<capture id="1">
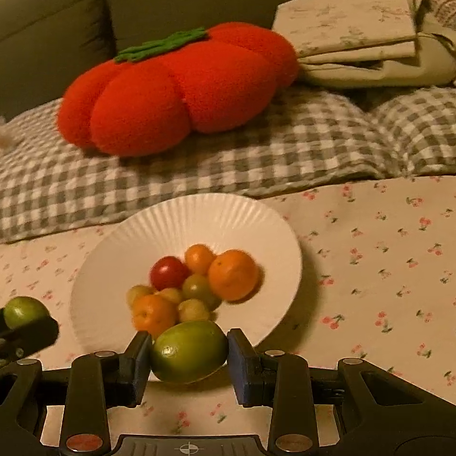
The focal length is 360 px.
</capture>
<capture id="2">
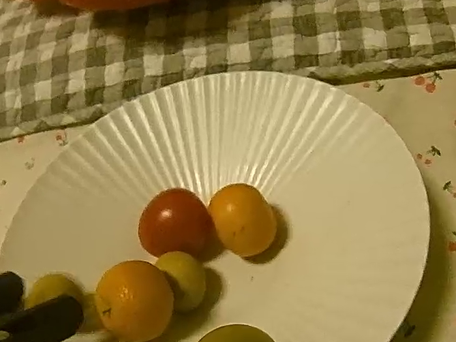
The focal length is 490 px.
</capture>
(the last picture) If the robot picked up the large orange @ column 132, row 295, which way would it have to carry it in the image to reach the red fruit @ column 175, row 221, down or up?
up
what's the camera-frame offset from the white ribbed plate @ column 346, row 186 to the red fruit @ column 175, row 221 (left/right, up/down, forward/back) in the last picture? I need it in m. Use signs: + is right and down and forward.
(-0.081, 0.017, 0.002)
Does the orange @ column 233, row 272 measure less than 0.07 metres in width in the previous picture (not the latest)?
yes
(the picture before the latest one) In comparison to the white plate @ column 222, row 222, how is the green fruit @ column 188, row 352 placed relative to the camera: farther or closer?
closer
